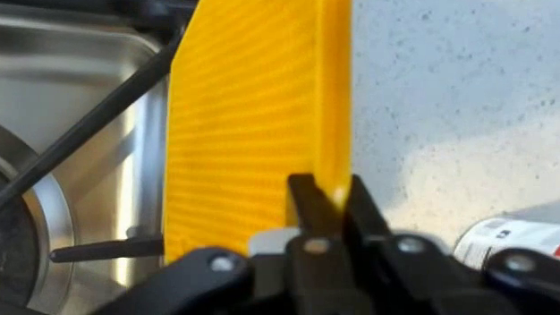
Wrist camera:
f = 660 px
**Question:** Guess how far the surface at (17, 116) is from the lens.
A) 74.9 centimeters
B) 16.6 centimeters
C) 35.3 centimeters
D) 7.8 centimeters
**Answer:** C

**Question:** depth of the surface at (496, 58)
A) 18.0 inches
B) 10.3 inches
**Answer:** A

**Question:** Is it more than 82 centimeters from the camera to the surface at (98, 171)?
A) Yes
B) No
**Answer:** B

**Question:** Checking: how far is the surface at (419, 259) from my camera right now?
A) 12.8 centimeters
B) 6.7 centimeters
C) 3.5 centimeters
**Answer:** A

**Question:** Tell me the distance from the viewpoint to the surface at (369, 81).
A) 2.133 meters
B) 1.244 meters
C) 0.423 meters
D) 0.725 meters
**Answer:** C

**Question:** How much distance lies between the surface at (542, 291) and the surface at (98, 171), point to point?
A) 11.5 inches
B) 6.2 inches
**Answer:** A

